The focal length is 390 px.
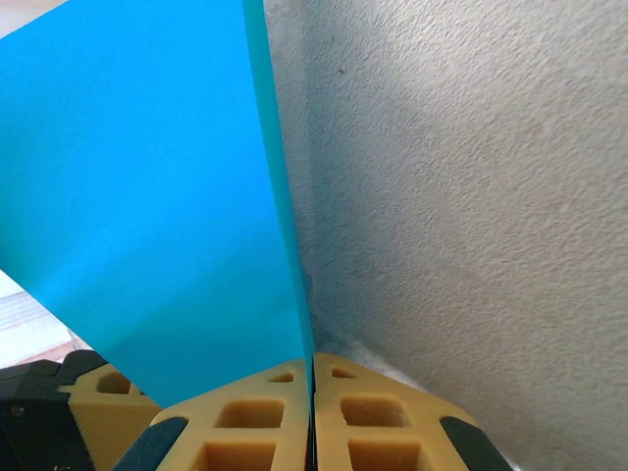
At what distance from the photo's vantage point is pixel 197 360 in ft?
0.36

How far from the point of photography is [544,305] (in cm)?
6.6

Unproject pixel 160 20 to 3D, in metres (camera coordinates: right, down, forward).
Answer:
(-0.031, -0.043, 0.078)

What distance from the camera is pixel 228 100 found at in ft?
0.27

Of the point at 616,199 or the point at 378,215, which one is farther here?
the point at 378,215

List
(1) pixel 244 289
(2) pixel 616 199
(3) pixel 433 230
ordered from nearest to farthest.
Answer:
(2) pixel 616 199, (3) pixel 433 230, (1) pixel 244 289

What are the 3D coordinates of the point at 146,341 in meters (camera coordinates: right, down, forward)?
(-0.045, 0.030, 0.105)

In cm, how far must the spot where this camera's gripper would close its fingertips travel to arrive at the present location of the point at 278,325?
1.6

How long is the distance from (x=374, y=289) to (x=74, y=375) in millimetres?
105

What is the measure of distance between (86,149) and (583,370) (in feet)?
0.35

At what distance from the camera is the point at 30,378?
0.397 feet

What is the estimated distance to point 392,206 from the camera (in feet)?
0.27

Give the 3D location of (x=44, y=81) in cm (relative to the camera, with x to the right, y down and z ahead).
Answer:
(-5.8, -3.3, 8.3)

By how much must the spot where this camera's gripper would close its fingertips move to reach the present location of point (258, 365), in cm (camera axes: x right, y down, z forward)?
(-1.6, 0.3, 1.5)

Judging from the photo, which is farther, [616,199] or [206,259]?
[206,259]

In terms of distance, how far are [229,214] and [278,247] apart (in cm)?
1.4

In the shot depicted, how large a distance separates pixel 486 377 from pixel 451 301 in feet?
0.06

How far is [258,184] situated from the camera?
0.09 m

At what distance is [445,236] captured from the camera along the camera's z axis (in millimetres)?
75

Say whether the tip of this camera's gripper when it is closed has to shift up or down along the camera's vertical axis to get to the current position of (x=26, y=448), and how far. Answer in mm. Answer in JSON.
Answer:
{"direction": "down", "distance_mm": 32}

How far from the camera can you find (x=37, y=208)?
91 millimetres

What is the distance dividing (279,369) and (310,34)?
73 mm

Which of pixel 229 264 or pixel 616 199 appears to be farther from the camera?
pixel 229 264

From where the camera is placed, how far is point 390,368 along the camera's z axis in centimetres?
9.8

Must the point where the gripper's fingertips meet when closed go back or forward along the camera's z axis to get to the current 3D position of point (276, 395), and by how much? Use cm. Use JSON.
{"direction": "back", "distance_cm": 2.2}

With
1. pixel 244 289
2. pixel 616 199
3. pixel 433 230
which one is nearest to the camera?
pixel 616 199
